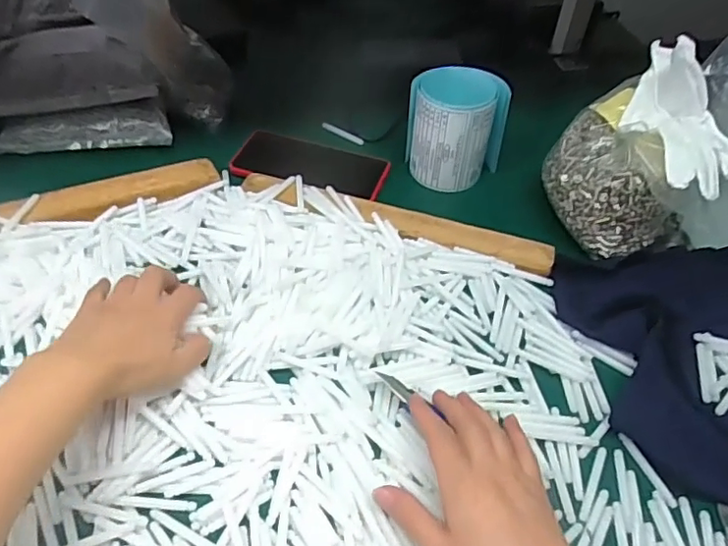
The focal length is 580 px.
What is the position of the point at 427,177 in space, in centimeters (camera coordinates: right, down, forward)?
(6.8, -10.3, 62.3)

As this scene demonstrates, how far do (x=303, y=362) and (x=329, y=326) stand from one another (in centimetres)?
3.9

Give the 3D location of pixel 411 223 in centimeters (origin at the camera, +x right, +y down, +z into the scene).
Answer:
(4.6, -4.9, 56.8)

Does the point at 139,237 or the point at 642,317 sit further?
the point at 139,237

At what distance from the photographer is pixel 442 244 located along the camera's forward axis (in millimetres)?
557

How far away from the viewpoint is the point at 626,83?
56.3 centimetres

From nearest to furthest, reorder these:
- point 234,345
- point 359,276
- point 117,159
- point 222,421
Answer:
point 222,421, point 234,345, point 359,276, point 117,159

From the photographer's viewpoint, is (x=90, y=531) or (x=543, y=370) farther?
(x=543, y=370)

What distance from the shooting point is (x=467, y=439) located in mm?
381

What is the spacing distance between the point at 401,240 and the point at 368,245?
0.031m

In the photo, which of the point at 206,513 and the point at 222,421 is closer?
the point at 206,513

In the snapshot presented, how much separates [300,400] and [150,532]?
0.434ft

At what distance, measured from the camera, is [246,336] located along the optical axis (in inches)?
18.73

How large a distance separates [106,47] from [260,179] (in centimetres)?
23.5

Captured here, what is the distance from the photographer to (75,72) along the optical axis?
0.624m

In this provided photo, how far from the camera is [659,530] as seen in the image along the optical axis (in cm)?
39.2

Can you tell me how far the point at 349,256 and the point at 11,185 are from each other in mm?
396

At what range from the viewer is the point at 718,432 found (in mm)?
437

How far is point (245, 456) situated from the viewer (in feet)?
1.345

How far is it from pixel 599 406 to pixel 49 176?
60.5 cm

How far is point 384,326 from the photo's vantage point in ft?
1.598

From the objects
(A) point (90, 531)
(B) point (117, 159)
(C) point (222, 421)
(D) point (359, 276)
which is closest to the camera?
(A) point (90, 531)

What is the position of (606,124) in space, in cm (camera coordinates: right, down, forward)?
(23.0, -14.1, 55.0)
